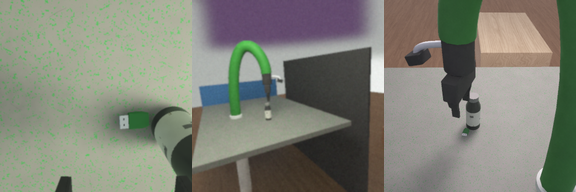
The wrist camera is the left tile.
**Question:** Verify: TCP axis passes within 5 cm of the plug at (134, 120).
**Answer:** yes

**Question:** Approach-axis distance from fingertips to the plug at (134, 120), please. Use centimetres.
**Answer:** The plug at (134, 120): 11.0 cm.

